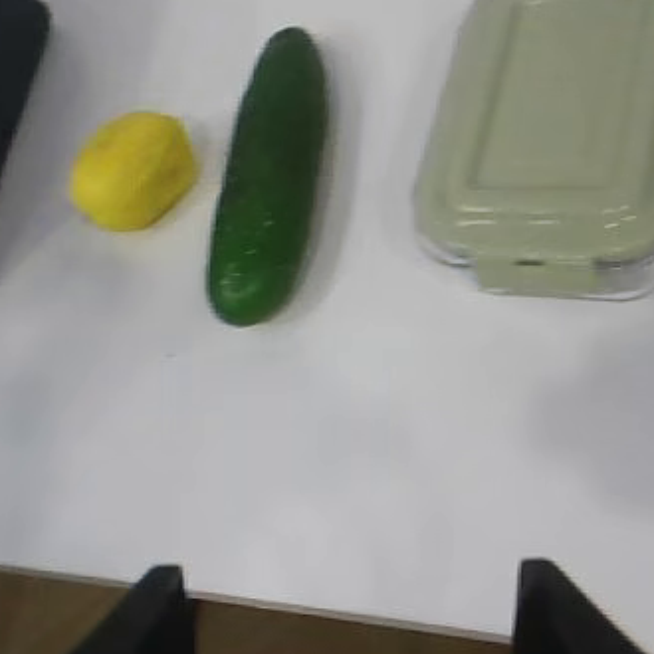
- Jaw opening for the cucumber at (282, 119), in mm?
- 42 millimetres
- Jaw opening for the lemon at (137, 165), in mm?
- 65 millimetres
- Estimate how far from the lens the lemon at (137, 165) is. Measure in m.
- 0.48 metres
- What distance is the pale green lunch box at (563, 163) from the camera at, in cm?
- 36 centimetres
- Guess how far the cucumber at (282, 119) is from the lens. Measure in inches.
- 18 inches
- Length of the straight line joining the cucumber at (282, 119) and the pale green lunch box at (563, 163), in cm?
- 15 centimetres
